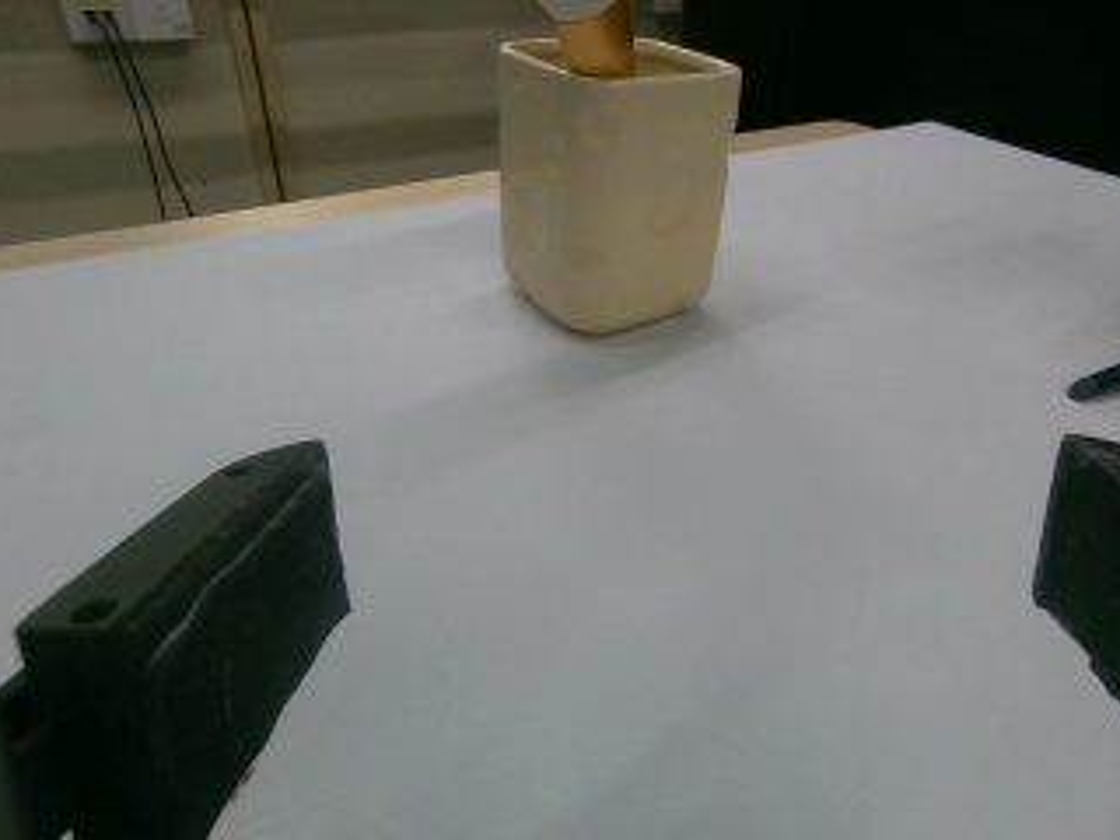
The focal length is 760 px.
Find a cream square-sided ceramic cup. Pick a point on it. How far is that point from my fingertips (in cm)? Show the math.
Where the fingertips would meet: at (678, 470), depth ≈ 11.4 cm
Cream square-sided ceramic cup: at (614, 145), depth ≈ 28.4 cm
Forward = object depth − fingertip depth = 28.4 − 11.4 = 17.0 cm
Right of the fingertips ≈ -0.9 cm
Down from the fingertips ≈ -11.0 cm
Distance = √(forward² + right² + down²) = √(17.0² + (-0.9)² + (-11.0)²) = 20.3 cm
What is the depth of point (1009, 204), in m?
0.527
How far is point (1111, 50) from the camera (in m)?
0.954
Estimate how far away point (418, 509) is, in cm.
24.3
